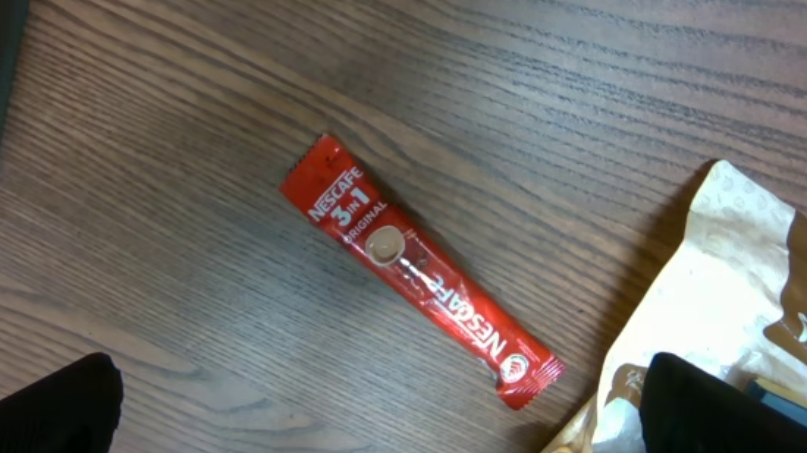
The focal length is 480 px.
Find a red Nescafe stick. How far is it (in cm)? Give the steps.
Position in the image: (329, 188)
Edge pixels: (302, 160), (537, 392)
Span in pixels = √((537 - 302)² + (392 - 160)²) = 330 px
True span ≈ 15.4 cm
Distance from the camera = focal length · true span / span in pixels = 480 · 15.4 / 330 = 22.4 cm
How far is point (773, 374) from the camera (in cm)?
19.0
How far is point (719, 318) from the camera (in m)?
0.189
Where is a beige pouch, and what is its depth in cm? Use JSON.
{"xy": [737, 310], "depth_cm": 18.5}
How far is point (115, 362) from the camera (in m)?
0.257
